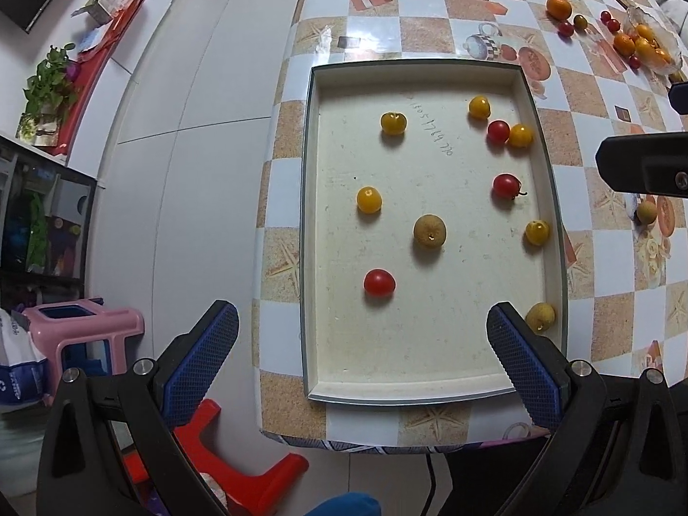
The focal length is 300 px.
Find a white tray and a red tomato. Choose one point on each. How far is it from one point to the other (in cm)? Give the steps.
White tray: at (419, 346), depth ≈ 22.6 cm
Red tomato: at (378, 283), depth ≈ 22.2 cm
Gap across the image ≈ 6.6 cm
Depth gap = 22.6 - 22.2 = 0.4 cm
Straight-line distance = √(gap across the image² + depth gap²) = √(6.6² + 0.4²) = 6.6 cm
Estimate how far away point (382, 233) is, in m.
0.25
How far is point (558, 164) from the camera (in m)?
0.25
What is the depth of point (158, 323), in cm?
84.7
